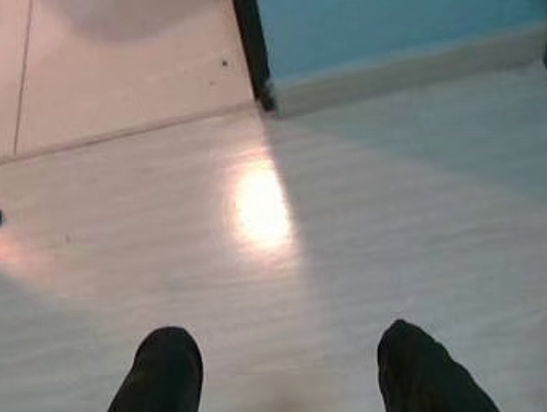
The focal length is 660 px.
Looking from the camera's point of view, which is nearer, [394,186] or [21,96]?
[394,186]

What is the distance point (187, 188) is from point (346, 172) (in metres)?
0.237

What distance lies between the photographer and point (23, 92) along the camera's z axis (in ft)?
3.979

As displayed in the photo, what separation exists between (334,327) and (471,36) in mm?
457

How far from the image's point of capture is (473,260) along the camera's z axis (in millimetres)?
851

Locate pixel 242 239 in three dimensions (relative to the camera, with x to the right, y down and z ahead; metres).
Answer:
(-0.044, 0.048, 0.926)

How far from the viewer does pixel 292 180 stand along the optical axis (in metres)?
0.973

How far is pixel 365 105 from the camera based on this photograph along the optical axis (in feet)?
3.364

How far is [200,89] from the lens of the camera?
1127 mm

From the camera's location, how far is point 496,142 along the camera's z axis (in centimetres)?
94.8

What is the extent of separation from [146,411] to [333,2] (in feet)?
2.841

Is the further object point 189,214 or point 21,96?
point 21,96

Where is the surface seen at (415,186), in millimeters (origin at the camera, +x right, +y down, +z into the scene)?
(195, -26, 927)

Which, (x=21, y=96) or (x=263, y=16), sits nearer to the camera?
(x=263, y=16)

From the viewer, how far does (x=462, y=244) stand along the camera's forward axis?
86.5 cm

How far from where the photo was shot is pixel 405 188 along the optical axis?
0.929m

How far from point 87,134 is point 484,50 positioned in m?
0.638

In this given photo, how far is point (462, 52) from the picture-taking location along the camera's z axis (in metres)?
0.973

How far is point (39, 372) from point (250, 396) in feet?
0.939

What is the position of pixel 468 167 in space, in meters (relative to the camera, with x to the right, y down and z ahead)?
(0.268, -0.052, 0.931)
